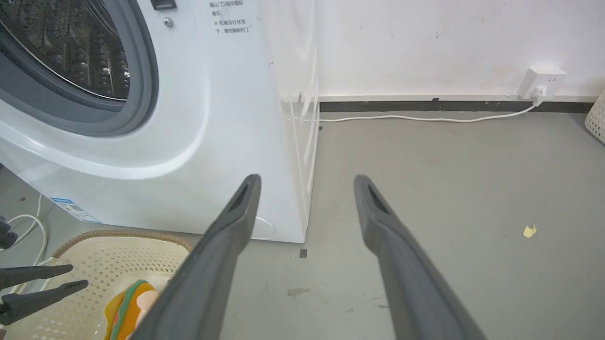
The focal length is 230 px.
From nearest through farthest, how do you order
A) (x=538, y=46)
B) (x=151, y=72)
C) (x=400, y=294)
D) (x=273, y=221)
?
(x=400, y=294), (x=151, y=72), (x=273, y=221), (x=538, y=46)

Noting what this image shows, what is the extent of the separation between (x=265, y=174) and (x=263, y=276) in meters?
0.275

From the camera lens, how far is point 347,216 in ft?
1.882

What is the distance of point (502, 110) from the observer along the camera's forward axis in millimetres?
747

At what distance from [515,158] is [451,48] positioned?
14.23 inches

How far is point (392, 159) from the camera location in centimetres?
68.0

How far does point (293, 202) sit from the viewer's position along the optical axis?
0.388 metres

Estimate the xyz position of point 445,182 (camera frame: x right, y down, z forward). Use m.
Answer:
(0.380, 0.038, 0.609)

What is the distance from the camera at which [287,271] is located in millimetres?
499

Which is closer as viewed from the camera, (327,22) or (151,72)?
(151,72)

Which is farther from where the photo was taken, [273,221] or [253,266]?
[253,266]

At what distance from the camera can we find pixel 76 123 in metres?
0.346

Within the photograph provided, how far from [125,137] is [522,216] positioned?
824 mm

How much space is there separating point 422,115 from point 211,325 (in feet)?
2.852

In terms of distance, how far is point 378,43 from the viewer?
66.9cm

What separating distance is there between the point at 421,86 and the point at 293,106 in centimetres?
60.4

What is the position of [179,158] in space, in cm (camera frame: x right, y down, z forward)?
(-18.7, -1.5, 35.3)

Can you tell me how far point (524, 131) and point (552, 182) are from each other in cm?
20.2

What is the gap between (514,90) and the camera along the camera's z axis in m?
0.711

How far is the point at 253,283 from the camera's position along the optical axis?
489mm

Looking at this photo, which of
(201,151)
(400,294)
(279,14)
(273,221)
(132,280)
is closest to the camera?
(400,294)

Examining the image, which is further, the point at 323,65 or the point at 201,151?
the point at 323,65

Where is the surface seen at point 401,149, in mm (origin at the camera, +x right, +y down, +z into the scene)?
(304, -57, 701)
